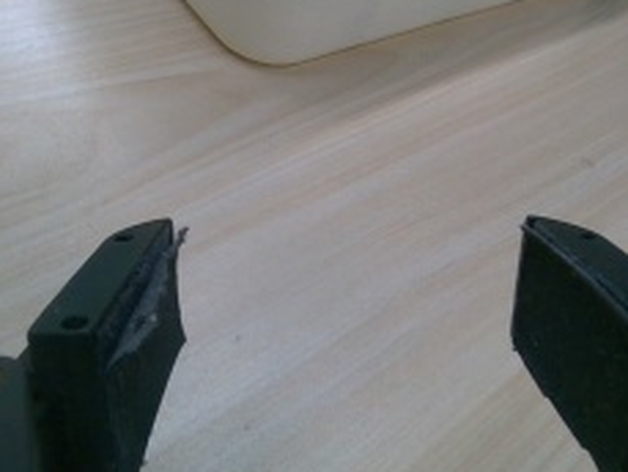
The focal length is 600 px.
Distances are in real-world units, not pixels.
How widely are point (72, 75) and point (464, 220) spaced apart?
148 millimetres

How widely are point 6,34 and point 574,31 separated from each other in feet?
0.91

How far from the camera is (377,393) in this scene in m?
0.17

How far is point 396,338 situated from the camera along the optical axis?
178mm

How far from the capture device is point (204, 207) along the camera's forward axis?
7.33 inches

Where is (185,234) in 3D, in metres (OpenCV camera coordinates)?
(-0.039, 0.000, 0.178)

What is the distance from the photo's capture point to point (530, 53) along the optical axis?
0.29m

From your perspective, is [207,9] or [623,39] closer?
[207,9]

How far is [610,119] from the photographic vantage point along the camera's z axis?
28.0 centimetres

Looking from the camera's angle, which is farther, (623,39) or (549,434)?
(623,39)

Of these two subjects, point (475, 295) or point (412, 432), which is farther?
point (475, 295)

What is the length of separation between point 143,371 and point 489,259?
5.96 inches

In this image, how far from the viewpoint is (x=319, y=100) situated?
0.757ft

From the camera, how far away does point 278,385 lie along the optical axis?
15.9 cm

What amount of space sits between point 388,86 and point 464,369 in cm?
12.4

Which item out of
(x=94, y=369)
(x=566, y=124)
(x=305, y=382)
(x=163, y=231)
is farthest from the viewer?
(x=566, y=124)

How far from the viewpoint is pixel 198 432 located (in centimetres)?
14.7

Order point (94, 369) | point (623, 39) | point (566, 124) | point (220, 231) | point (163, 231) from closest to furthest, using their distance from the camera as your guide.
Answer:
1. point (94, 369)
2. point (163, 231)
3. point (220, 231)
4. point (566, 124)
5. point (623, 39)

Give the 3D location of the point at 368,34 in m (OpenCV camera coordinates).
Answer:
(0.023, -0.085, 0.249)

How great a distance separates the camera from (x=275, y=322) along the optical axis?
0.17 m

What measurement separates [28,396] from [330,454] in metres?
0.10

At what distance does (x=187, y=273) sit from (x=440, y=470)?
0.286 feet

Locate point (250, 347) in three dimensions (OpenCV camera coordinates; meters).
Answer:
(-0.017, 0.030, 0.163)
